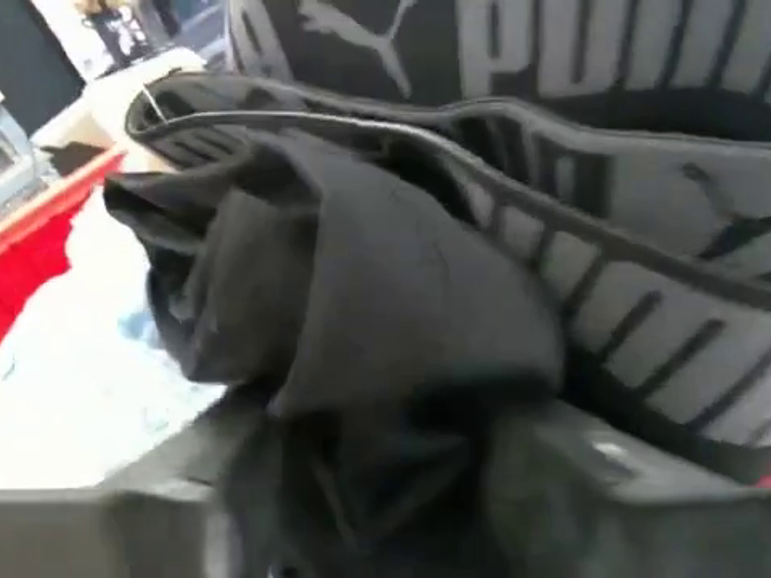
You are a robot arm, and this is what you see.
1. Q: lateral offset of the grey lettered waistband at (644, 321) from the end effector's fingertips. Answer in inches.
Right: 1.5 in
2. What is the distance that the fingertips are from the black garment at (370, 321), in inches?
1.3 in
